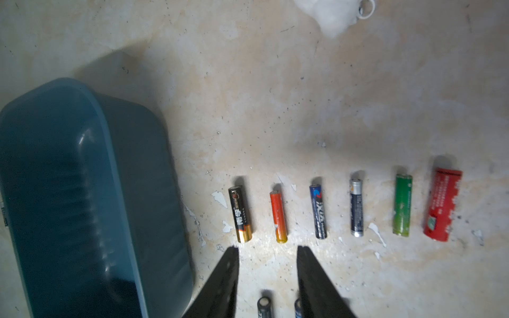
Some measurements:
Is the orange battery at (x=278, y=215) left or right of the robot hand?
right
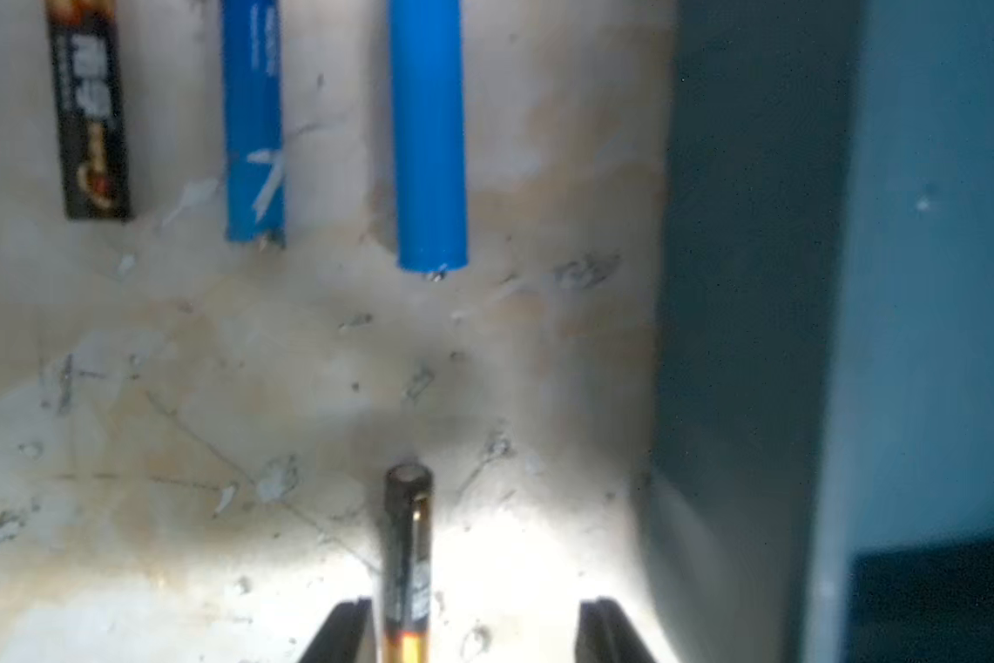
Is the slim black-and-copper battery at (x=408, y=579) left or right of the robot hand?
left
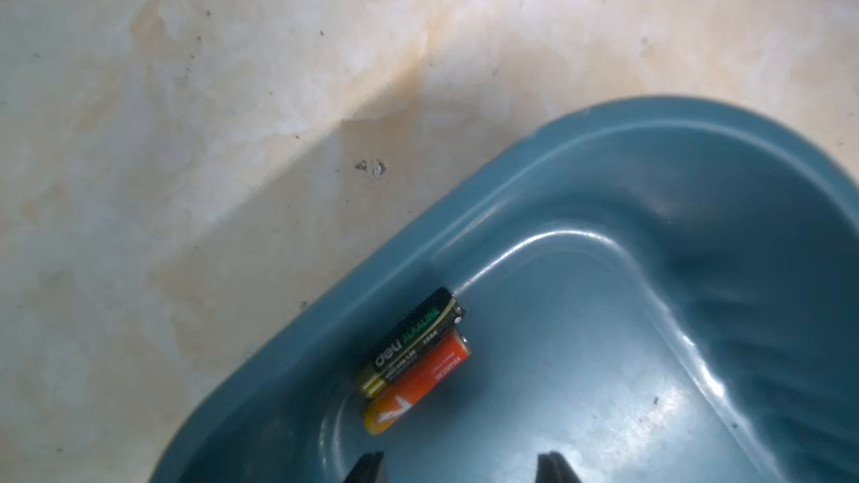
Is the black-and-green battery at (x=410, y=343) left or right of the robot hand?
left
